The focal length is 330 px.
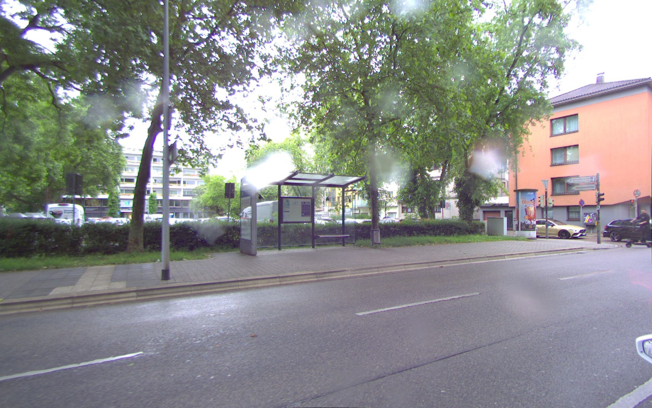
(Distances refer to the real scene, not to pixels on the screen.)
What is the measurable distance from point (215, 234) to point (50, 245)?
535cm

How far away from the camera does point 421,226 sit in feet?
64.3

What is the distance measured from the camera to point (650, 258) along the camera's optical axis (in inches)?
447

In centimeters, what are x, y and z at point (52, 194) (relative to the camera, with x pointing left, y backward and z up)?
(4111, -4987, 172)

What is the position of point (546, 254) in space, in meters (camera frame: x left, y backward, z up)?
(-8.44, -12.91, -1.77)

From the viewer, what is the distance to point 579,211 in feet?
101

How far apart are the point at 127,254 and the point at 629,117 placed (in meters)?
36.8

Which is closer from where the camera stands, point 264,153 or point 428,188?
point 428,188

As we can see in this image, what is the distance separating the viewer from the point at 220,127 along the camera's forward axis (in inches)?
578

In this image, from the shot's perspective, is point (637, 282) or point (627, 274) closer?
point (637, 282)

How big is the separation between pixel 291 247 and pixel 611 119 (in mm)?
31390

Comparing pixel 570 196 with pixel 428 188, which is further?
pixel 570 196

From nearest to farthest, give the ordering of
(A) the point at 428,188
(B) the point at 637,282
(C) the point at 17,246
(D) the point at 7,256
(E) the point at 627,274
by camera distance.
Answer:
(B) the point at 637,282 < (E) the point at 627,274 < (D) the point at 7,256 < (C) the point at 17,246 < (A) the point at 428,188

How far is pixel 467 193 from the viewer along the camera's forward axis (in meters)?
21.8

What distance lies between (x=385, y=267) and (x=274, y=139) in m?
36.4

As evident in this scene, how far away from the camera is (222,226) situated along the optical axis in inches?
542

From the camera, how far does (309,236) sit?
52.6 ft

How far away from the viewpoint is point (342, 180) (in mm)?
14341

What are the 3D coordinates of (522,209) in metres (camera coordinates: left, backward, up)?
(-12.95, -22.33, -0.21)

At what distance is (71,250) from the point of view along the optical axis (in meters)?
11.2

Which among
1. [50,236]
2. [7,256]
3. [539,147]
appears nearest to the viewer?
[7,256]

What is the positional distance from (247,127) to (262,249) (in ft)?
16.4

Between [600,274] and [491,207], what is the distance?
3260cm
